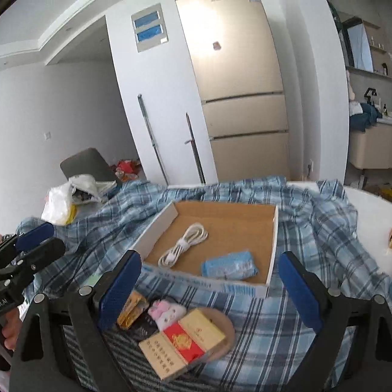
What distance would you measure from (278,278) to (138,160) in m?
3.586

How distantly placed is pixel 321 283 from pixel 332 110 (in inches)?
52.42

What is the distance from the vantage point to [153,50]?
131.7cm

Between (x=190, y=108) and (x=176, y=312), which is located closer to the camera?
(x=176, y=312)

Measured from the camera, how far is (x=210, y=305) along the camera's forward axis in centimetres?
23.5

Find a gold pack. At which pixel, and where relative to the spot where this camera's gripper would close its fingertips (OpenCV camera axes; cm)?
(130, 307), offset (-10.2, 11.3, 8.3)

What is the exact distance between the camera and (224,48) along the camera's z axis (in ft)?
2.729

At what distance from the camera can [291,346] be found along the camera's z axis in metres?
0.145

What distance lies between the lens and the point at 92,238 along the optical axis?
0.413m

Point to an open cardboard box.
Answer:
(273, 241)

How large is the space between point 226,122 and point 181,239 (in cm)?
95.4

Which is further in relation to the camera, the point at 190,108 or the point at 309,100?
the point at 190,108

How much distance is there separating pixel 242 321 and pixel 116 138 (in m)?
3.520

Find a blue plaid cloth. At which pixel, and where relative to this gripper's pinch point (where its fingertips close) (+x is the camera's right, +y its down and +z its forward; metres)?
(314, 226), offset (0.210, 0.016, 0.162)

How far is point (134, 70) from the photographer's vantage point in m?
1.464

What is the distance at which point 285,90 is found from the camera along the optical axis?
127.9 centimetres

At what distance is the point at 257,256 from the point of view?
0.291 m

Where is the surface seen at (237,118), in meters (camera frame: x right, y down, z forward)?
(0.252, -0.487, 1.057)

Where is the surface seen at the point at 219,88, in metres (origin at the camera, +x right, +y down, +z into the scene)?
(0.132, -0.657, 0.985)

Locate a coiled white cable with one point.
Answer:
(183, 244)

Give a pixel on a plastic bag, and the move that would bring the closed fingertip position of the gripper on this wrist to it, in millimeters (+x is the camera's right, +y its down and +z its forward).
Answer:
(61, 202), offset (-417, -24, 324)

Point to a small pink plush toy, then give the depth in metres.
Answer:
(166, 311), 0.199 metres

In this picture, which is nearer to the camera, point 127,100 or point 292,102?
point 292,102
